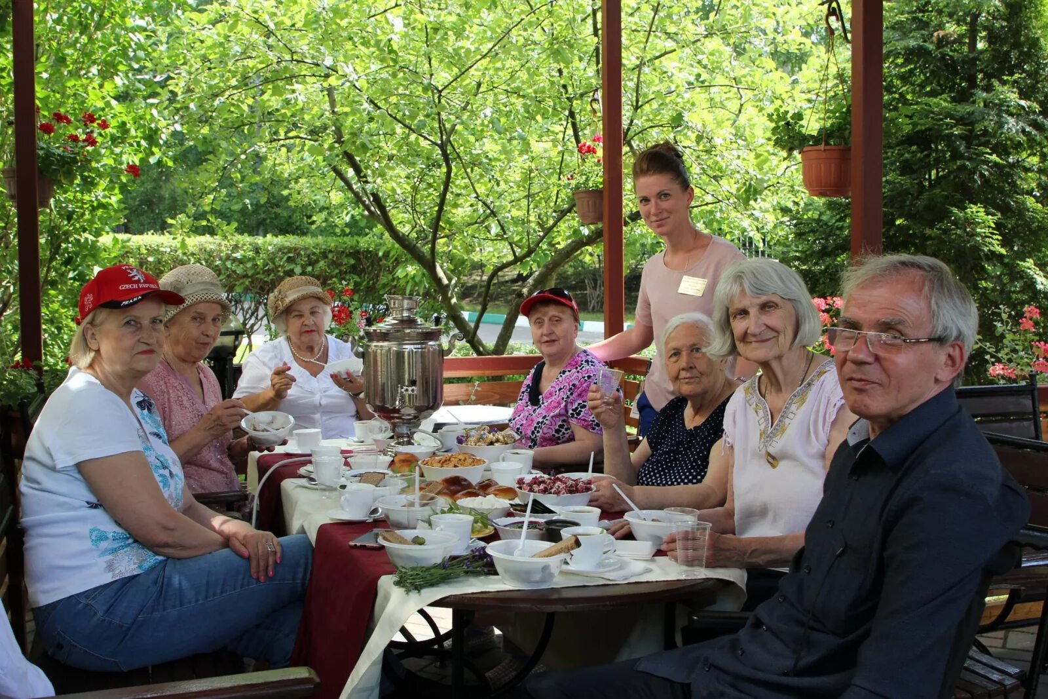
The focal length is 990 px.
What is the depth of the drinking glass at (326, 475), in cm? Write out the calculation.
Opposite edges: (329, 455), (329, 490)
Real size: about 10.1 cm
Apparent size = 490 - 455 = 35 px
Depth = focal length * real size / apparent size = 990 * 10.1 / 35 = 285.7 cm
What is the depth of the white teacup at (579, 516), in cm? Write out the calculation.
Opposite edges: (557, 511), (600, 514)
Real size: about 10.1 cm
Apparent size = sqrt((600 - 557)^2 + (514 - 511)^2) = 43 px
Depth = focal length * real size / apparent size = 990 * 10.1 / 43 = 232.5 cm
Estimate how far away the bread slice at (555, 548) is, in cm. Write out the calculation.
Opposite edges: (535, 558), (577, 536)
Real size: about 9.6 cm
Apparent size = sqrt((577 - 535)^2 + (558 - 536)^2) = 47 px
Depth = focal length * real size / apparent size = 990 * 9.6 / 47 = 202.2 cm
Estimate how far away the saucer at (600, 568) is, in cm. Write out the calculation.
Opposite edges: (562, 566), (622, 563)
Real size: about 12.4 cm
Apparent size = sqrt((622 - 562)^2 + (566 - 563)^2) = 60 px
Depth = focal length * real size / apparent size = 990 * 12.4 / 60 = 204.6 cm
